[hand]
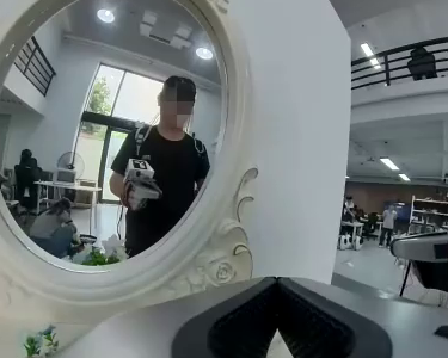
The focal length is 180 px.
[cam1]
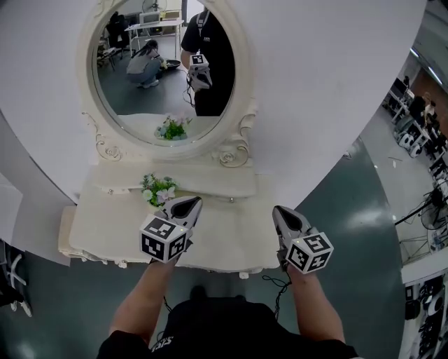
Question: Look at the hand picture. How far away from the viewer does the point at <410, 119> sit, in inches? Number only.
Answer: 64.7

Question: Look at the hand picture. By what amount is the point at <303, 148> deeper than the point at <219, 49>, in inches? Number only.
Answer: 6.1

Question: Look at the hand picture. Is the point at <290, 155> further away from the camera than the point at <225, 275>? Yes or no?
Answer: yes

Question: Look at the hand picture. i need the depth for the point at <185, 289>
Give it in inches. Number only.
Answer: 13.3

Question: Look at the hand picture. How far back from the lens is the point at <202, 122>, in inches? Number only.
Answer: 14.7

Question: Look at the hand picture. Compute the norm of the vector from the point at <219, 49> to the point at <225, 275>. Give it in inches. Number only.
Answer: 18.9

